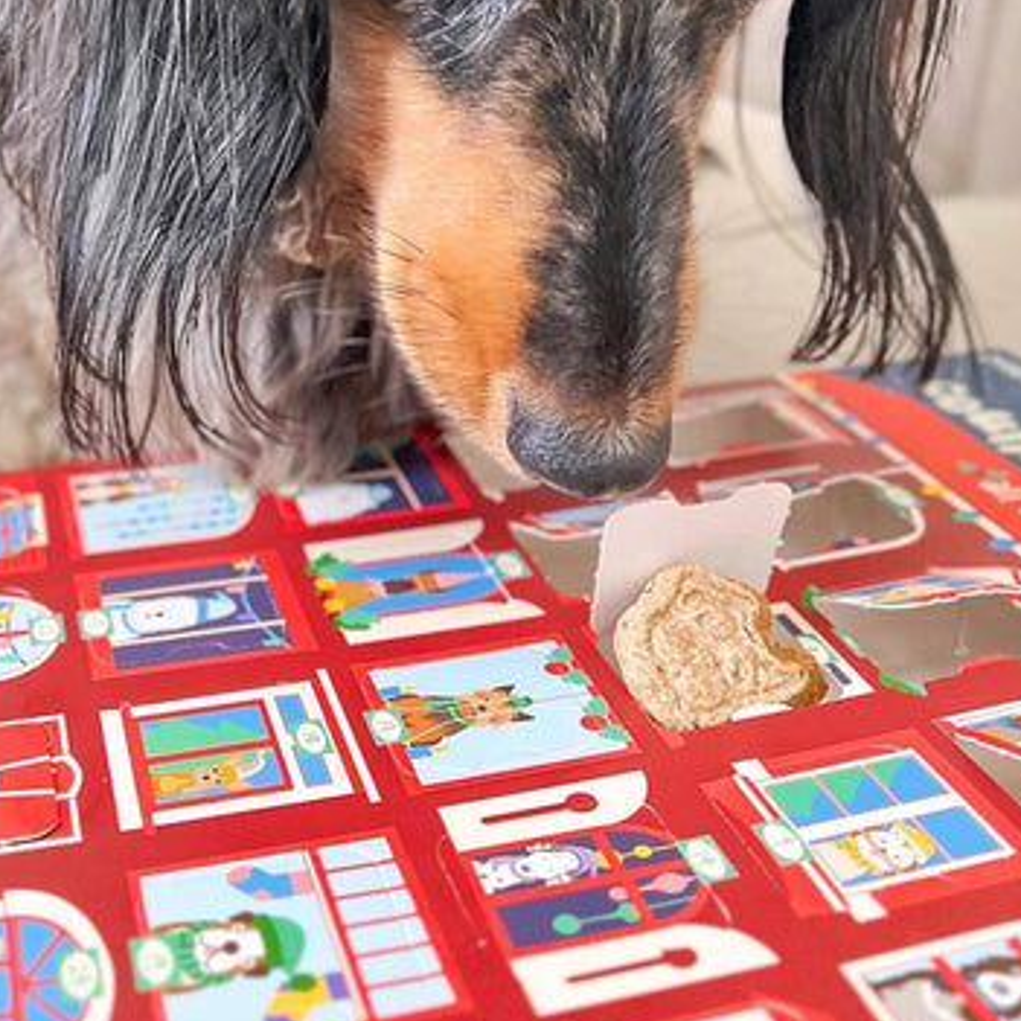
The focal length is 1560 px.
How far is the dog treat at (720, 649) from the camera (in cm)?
28.3
